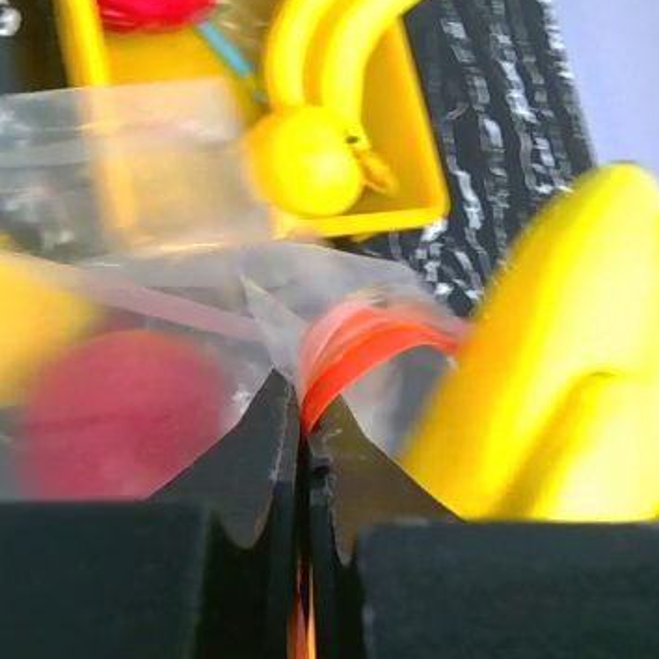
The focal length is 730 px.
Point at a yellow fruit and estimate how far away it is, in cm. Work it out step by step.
Location: (306, 166)
Opposite edges: (279, 112), (330, 215)
Span in the image = sqrt((330 - 279)**2 + (215 - 112)**2) = 115 px
Real span ~ 7.2 cm
Distance from the camera = focal length * real span / span in the image = 730 * 7.2 / 115 = 45.7 cm
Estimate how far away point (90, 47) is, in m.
0.389
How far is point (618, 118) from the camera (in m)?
0.796
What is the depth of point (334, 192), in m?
0.458
